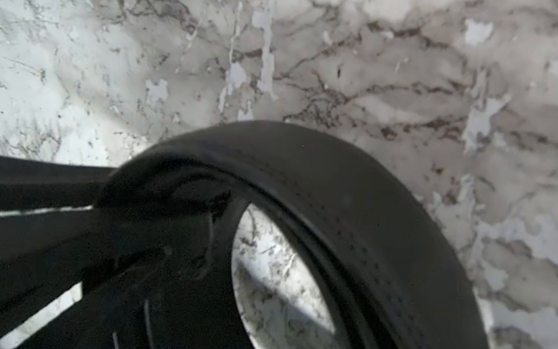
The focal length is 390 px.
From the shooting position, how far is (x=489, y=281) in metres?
0.097

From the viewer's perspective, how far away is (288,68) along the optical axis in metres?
0.127

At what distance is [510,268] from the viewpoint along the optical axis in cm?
9.3

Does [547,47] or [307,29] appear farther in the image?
[307,29]

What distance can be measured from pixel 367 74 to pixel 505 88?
1.49 inches

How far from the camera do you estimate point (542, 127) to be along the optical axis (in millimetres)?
83

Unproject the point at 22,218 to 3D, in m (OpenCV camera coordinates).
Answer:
(-0.056, 0.009, 0.096)

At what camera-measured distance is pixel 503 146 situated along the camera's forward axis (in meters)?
0.089

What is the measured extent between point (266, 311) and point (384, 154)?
0.262 ft

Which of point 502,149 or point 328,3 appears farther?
point 328,3

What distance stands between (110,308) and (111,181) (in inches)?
1.32

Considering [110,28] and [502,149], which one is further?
[110,28]

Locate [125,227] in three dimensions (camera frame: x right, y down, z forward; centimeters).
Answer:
(-3.9, 1.3, 10.9)

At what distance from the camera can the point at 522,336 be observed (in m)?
0.094

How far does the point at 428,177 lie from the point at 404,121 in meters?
0.016

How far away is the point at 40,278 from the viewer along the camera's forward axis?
101mm

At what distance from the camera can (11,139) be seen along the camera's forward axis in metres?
0.281

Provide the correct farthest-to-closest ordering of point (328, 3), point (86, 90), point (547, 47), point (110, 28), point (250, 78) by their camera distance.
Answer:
point (86, 90) > point (110, 28) > point (250, 78) > point (328, 3) > point (547, 47)

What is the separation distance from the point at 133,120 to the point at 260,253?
0.087m

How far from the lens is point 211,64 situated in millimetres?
150

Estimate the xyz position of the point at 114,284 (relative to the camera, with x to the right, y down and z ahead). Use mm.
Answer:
(-46, 30, 122)

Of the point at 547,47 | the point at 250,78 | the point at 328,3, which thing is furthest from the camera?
the point at 250,78

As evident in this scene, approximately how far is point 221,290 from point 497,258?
0.106 meters
